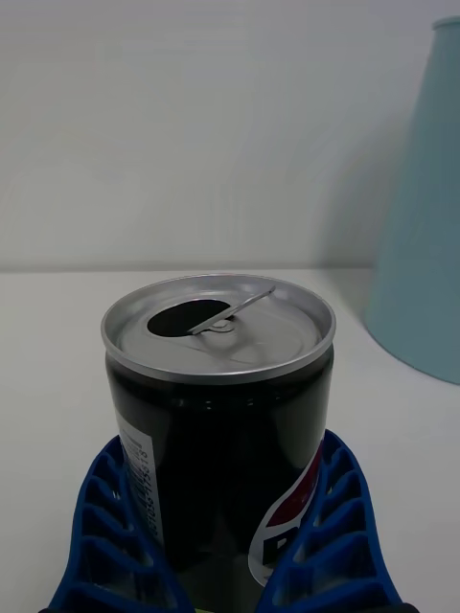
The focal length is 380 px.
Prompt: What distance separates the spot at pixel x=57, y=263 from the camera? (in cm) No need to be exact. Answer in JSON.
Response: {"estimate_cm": 41}

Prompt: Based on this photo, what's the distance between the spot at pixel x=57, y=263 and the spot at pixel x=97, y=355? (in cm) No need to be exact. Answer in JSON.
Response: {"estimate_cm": 16}

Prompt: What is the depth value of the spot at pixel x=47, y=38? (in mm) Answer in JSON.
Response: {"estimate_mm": 303}

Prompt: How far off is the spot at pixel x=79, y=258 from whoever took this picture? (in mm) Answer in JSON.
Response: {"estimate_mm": 405}

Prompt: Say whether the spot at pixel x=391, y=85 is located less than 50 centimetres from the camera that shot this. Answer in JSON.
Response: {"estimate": true}

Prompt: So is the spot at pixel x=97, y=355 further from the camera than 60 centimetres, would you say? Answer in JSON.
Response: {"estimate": false}

